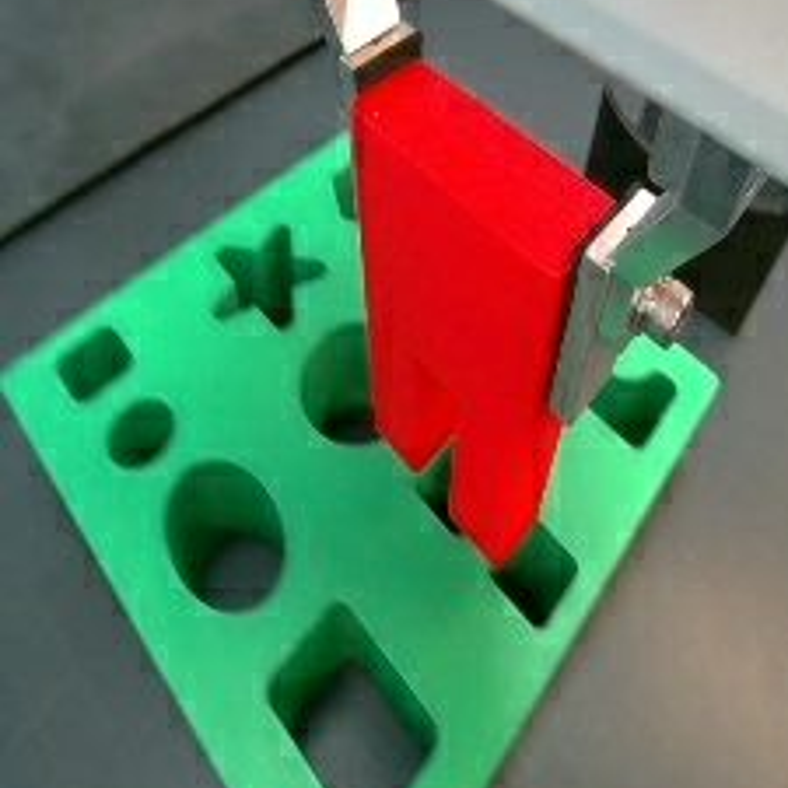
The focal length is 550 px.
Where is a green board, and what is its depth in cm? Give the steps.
Pixel: (215, 404)
Endpoints: (54, 336), (564, 650)
Apparent span = sqrt((564 - 54)^2 + (650 - 336)^2) = 599 px
True span: about 23.9 cm
Depth = focal length * true span / apparent span = 550 * 23.9 / 599 = 21.9 cm
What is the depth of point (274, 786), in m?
0.169
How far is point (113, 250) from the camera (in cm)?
34.0
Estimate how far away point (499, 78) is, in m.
0.456
